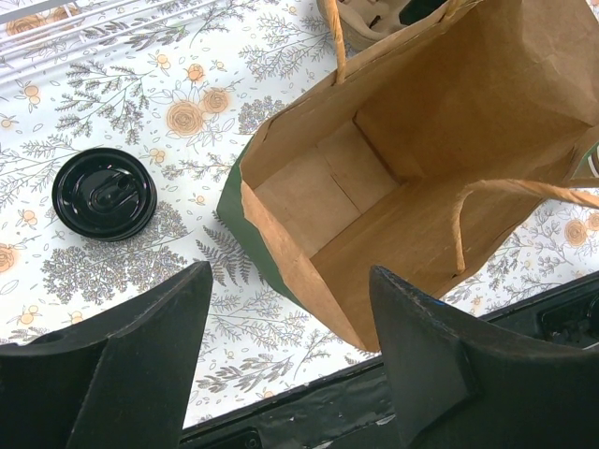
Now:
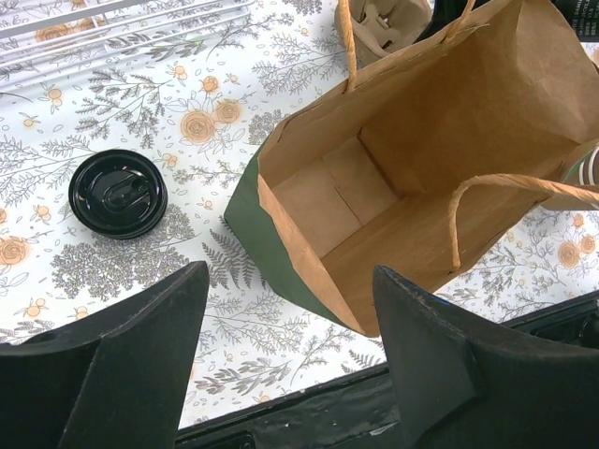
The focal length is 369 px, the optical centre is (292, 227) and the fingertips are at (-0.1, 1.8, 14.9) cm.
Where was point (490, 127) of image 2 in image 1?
[494, 109]
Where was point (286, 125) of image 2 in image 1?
[271, 124]
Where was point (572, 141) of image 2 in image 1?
[583, 123]
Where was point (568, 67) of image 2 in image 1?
[580, 42]
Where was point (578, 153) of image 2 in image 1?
[591, 138]
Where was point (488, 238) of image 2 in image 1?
[494, 235]
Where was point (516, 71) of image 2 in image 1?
[521, 48]
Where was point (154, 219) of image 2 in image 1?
[145, 218]
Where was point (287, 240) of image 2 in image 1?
[277, 251]
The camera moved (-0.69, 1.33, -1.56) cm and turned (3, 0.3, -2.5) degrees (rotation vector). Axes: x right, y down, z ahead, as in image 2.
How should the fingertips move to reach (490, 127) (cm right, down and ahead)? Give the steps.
In image 1: (494, 109)
Lens distortion: small
With the camera's turn undone = (494, 109) rotated by (-3, -0.3, 2.5) degrees = (493, 139)
Disparity in y = 139 - 127 = 12 px
Pixels from centre = 139 - 227 = -88 px
Depth = (focal length * move down - pixels from centre * move ahead) / disparity = (369 * 1.33 - (-88) * (-1.56)) / 12 = (490.77 - 137.28) / 12 = 353.49 / 12 = 29.5 cm
Right of the camera ≈ 16.1 cm
Down from the camera ≈ -8.1 cm
From the fingertips = (right, down, depth) - fingertips = (16.1, -8.1, 29.5) - (-0.1, 1.8, 14.9) = (16.2, -9.9, 14.6) cm
Is that point where the fingertips would close? no
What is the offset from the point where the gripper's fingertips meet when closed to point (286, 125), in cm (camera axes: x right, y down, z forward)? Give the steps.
In image 1: (271, 124)
Lens distortion: small
With the camera's turn undone = (271, 124) rotated by (-3, -0.3, 2.5) degrees = (273, 144)
Disparity in y = 144 - 125 = 19 px
Pixels from centre = 144 - 227 = -83 px
Depth = (focal length * move down - pixels from centre * move ahead) / disparity = (369 * 1.33 - (-83) * (-1.56)) / 19 = (490.77 - 129.48) / 19 = 361.29 / 19 = 19.0 cm
Right of the camera = (x - centre x) * depth / focal length = (286 - 292) * 19.0 / 369 = -0.3 cm
Down from the camera = (y - centre y) * depth / focal length = (125 - 227) * 19.0 / 369 = -5.3 cm
From the fingertips = (right, down, depth) - fingertips = (-0.3, -5.3, 19.0) - (-0.1, 1.8, 14.9) = (-0.2, -7.1, 4.1) cm
Is that point where the fingertips would close? no
